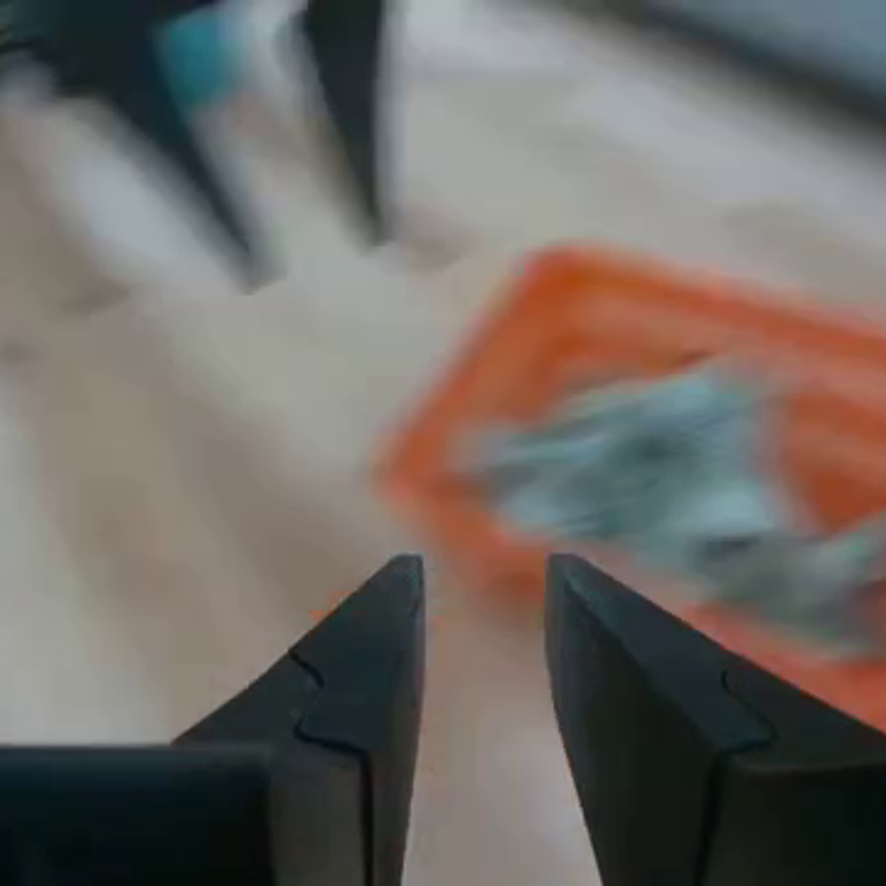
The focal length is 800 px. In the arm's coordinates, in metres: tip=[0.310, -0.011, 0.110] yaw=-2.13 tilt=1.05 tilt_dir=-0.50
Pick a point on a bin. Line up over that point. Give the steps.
Bin: pixel (874, 414)
Where the gripper would land: (496, 834)
Offset right in the image ≈ 0.121 m
Offset up in the image ≈ 0.106 m
Image right, in the arm's axes = (cos(yaw), sin(yaw)) = (cos(-2.13), sin(-2.13)) = (-0.531, -0.848)
Image up, in the arm's axes = (-sin(yaw), cos(yaw)) = (0.848, -0.531)
Move = offset right · image right + offset up · image up = 0.121 · (-0.531, -0.848) + 0.106 · (0.848, -0.531) = (0.026, -0.159) m
Goal = tip + move = (0.310, -0.011) + (0.026, -0.159) = (0.336, -0.170) m
Distance to move = √(0.026² + (-0.159)²) = 0.161 m
Lined up to begin with (within 0.02 m)? 0.161 ≥ 0.02, so no
